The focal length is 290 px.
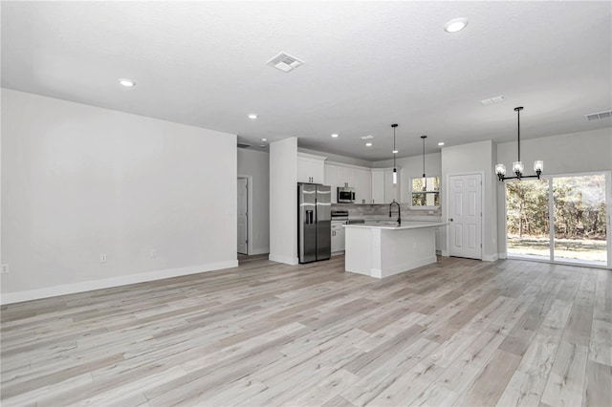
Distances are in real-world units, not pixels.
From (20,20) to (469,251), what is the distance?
8401 mm

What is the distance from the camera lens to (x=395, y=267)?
548 cm

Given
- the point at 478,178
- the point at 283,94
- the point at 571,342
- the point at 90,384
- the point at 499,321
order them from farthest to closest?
the point at 478,178
the point at 283,94
the point at 499,321
the point at 571,342
the point at 90,384

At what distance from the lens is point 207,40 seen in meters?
2.66

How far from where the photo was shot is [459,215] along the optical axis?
7.27m

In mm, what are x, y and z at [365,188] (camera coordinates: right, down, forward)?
(1892, -469, 9039)

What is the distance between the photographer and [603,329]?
301cm

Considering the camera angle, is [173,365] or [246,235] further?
[246,235]

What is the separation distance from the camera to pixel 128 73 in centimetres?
334

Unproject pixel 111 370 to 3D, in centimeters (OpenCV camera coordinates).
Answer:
(-155, 133, 227)

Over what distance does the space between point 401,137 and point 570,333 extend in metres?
4.51

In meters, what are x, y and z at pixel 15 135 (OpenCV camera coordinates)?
(-3.98, -0.94, 3.91)

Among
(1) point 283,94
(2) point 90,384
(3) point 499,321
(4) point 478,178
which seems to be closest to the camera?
(2) point 90,384

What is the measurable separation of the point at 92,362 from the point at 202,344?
0.86 metres

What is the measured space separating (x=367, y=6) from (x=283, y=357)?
9.63 ft

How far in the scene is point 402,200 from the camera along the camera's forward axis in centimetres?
894

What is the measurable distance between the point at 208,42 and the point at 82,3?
0.94 metres

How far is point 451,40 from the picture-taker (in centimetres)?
265

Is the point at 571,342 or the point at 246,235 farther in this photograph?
the point at 246,235

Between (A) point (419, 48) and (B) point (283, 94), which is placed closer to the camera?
(A) point (419, 48)

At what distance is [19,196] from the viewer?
392cm

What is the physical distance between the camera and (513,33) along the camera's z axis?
2.55 metres

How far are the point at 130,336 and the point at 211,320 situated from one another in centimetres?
79
